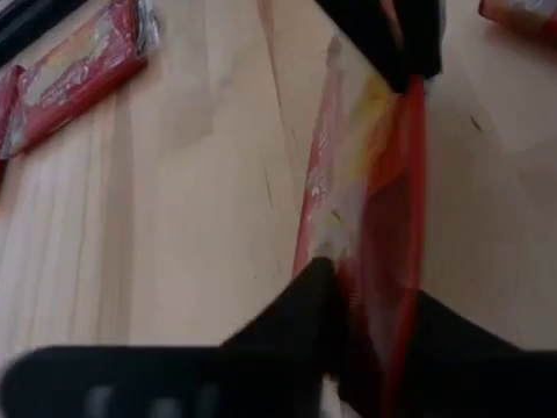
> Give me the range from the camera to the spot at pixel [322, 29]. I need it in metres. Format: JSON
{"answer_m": 0.220}
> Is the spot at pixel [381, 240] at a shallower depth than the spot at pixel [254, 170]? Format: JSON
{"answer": true}
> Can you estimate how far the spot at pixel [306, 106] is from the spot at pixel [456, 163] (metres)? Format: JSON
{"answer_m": 0.087}
